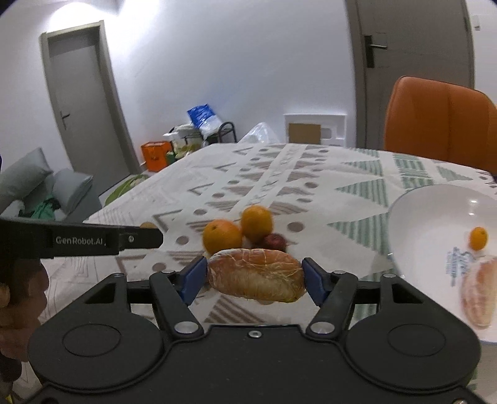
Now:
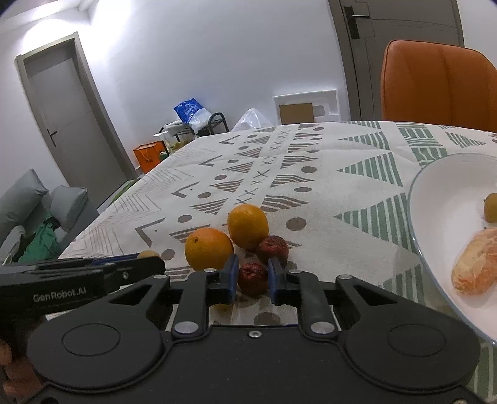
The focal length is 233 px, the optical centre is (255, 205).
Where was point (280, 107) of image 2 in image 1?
[289, 124]
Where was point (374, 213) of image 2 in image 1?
[361, 225]
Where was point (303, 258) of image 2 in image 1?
[298, 254]
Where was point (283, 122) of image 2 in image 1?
[290, 139]
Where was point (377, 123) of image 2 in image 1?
[377, 152]
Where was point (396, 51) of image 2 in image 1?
[404, 86]
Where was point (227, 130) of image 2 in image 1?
[236, 139]
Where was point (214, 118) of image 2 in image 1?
[225, 127]
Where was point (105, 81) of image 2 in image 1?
[123, 74]
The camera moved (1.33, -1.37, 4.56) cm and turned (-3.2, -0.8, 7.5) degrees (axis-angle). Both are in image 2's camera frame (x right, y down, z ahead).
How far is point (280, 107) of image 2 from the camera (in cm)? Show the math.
In image 1: (289, 124)
Lens distortion: too large to triangulate
Depth ≈ 154.7 cm
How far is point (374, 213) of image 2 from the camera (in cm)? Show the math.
In image 1: (361, 225)
Lens distortion: too large to triangulate
Depth ≈ 19.2 cm
